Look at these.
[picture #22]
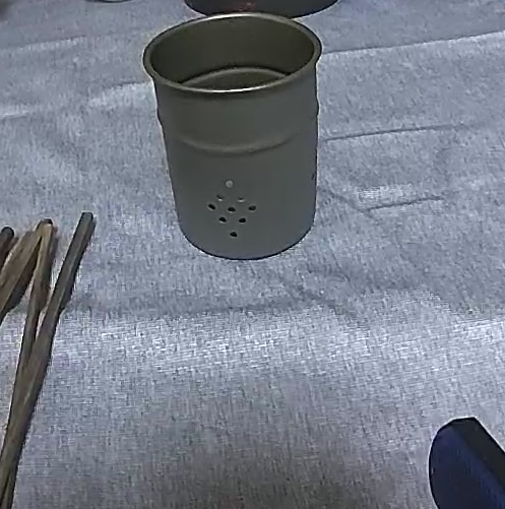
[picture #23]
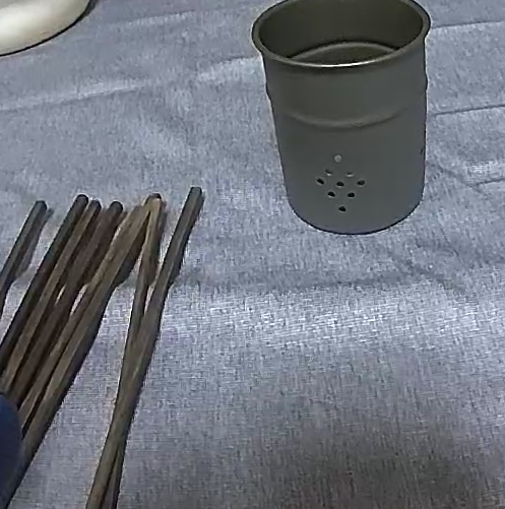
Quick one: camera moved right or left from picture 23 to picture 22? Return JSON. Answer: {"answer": "right"}
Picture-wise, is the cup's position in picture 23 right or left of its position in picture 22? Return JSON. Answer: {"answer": "right"}
